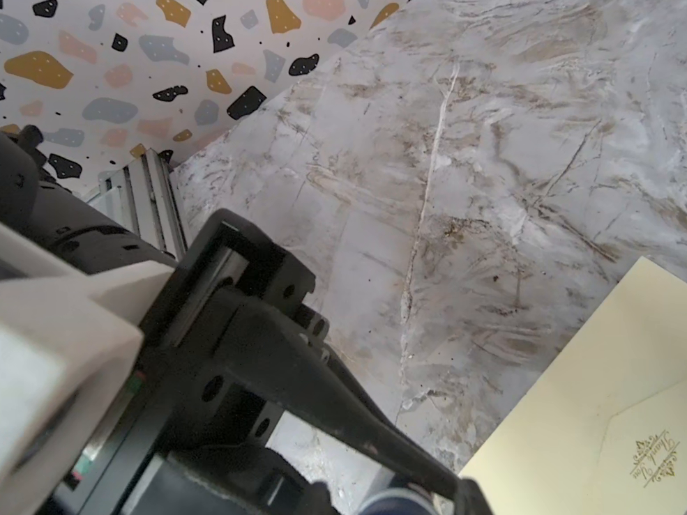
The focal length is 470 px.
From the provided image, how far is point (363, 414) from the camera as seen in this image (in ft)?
0.440

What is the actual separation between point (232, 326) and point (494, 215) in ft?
1.071

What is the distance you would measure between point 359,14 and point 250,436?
0.636 metres

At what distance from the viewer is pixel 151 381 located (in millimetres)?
141

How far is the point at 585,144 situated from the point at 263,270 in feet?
1.181

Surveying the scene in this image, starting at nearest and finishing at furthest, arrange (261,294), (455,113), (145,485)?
(145,485)
(261,294)
(455,113)

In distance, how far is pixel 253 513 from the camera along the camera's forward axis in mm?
129

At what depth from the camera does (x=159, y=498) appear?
131 mm

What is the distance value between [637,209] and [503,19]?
0.939ft

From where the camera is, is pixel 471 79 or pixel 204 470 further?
pixel 471 79

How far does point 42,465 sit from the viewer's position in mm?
86

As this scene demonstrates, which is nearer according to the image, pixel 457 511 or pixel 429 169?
pixel 457 511

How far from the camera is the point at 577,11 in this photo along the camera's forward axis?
482mm

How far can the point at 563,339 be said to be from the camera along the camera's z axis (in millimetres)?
340

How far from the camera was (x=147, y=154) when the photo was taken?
69.1cm

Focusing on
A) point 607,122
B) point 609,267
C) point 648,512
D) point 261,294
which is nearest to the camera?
point 261,294

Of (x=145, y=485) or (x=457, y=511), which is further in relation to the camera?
(x=145, y=485)

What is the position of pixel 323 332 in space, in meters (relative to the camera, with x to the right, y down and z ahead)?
(-0.007, 0.028, 0.195)

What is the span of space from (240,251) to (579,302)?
288 mm

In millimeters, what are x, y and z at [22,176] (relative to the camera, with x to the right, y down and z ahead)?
(-106, -26, 170)

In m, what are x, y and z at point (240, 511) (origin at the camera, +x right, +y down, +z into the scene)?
(-0.026, 0.062, 0.129)

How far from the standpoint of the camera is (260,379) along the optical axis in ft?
0.447

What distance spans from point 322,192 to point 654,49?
0.359 m
